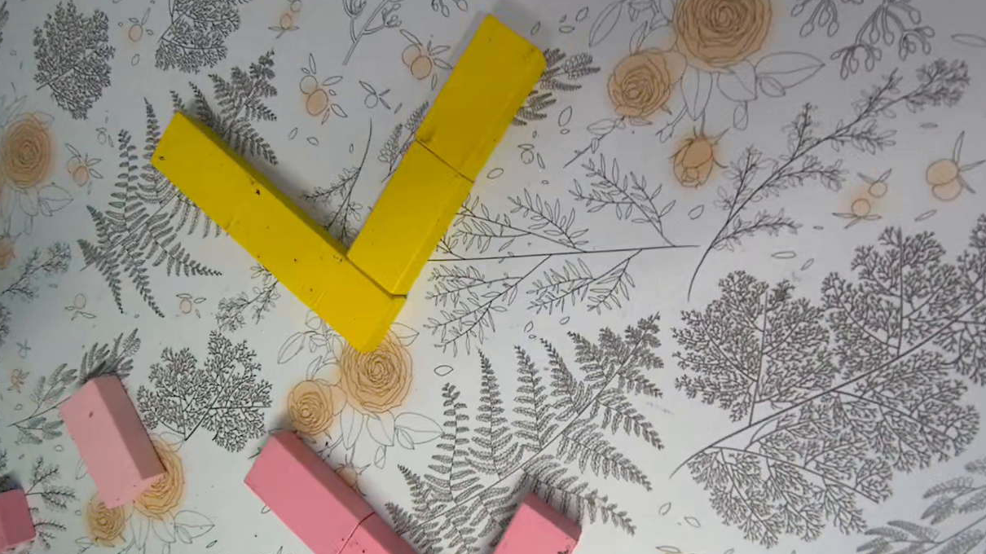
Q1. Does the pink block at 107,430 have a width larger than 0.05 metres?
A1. No.

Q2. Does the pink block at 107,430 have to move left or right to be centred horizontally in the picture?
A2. right

